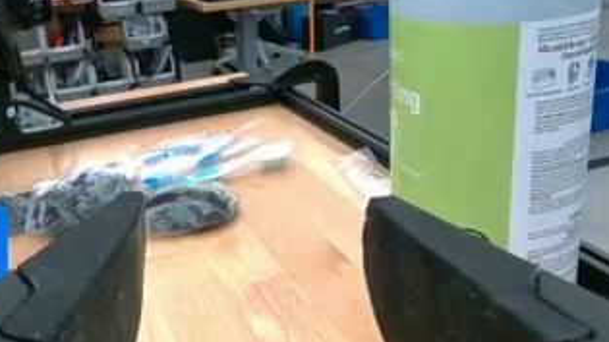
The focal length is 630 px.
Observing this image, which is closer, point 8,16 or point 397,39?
point 397,39

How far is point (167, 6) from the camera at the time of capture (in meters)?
2.22

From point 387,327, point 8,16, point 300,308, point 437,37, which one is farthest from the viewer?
point 8,16

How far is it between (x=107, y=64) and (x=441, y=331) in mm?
2349

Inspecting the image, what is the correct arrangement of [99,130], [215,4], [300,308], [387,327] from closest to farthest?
[387,327] → [300,308] → [99,130] → [215,4]

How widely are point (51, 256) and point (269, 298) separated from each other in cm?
35.3

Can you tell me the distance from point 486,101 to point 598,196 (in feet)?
6.69

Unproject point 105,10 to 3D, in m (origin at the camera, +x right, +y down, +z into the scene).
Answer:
(-0.699, -0.564, 2.112)

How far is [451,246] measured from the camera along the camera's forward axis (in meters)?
0.09

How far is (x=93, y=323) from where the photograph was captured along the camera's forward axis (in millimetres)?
71

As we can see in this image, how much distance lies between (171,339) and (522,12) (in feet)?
0.86

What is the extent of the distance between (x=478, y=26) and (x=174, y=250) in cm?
27.6

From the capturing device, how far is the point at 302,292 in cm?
42.9

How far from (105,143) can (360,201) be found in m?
0.31

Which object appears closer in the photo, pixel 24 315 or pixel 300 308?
pixel 24 315

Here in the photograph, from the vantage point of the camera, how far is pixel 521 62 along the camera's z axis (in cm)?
32.4

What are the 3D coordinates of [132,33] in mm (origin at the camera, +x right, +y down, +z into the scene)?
(-634, -506, 2240)

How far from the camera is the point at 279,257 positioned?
1.529 feet

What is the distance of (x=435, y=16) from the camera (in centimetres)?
32.2

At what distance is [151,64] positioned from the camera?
7.601 ft

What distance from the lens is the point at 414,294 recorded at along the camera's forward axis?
0.09m

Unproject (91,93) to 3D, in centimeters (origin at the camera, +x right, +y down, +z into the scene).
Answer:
(-74.0, -26.7, 210.7)
